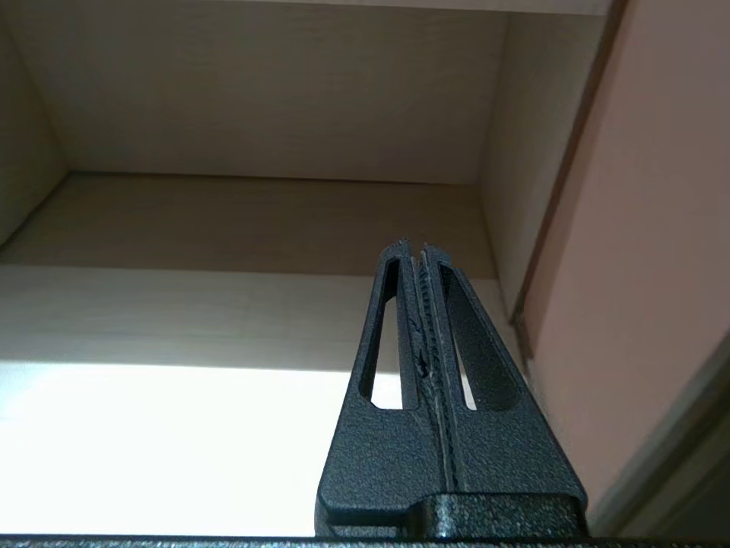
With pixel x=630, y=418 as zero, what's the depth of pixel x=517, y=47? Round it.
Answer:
The depth of pixel x=517, y=47 exceeds that of pixel x=630, y=418 by 45 cm.
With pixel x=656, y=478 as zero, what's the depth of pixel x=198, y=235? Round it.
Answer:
The depth of pixel x=198, y=235 exceeds that of pixel x=656, y=478 by 72 cm.
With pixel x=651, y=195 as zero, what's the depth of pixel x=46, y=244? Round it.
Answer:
The depth of pixel x=46, y=244 exceeds that of pixel x=651, y=195 by 64 cm.
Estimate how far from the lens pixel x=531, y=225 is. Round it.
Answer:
Pixel x=531, y=225 lies at roughly 89 cm from the camera.
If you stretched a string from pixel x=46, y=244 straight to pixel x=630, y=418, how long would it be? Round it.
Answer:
Straight-line distance, pixel x=46, y=244 to pixel x=630, y=418: 124 cm.
